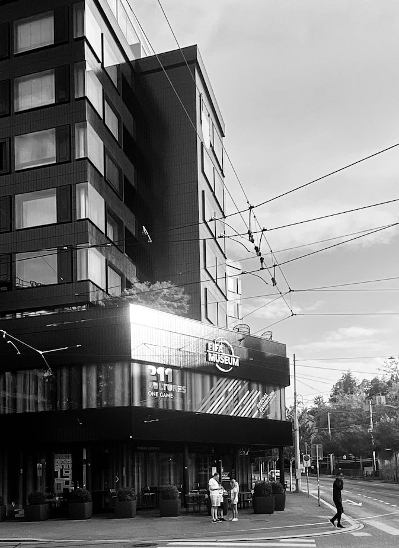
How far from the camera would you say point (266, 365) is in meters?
46.5

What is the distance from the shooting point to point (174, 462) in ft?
131

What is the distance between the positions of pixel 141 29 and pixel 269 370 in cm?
2688

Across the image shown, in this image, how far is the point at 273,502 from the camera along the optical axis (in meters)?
33.4

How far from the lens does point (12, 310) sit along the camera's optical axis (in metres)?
39.9

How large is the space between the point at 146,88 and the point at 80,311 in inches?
769

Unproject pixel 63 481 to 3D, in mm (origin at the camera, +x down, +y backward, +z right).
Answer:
(9623, -36832, -6334)

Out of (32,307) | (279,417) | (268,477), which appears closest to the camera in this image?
(32,307)

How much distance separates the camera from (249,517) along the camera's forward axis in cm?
3170

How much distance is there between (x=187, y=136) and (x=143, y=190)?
435 centimetres

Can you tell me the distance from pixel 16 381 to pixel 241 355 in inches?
509

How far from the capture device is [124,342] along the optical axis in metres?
35.4

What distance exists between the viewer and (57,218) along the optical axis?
131 feet

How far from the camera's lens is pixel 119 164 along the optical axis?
44.8m

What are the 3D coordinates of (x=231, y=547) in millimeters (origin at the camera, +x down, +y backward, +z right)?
(7201, -21066, 837)

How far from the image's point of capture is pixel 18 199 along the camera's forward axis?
1614 inches

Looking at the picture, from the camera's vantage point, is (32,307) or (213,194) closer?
(32,307)

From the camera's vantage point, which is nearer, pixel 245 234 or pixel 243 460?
pixel 245 234

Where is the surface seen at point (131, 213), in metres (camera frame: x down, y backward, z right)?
(-3.59, -46.53, -4.04)

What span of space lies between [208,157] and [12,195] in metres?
16.1

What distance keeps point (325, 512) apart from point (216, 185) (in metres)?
26.6

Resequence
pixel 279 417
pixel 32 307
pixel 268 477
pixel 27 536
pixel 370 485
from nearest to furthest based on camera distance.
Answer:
1. pixel 27 536
2. pixel 32 307
3. pixel 279 417
4. pixel 268 477
5. pixel 370 485

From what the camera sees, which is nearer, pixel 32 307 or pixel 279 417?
pixel 32 307
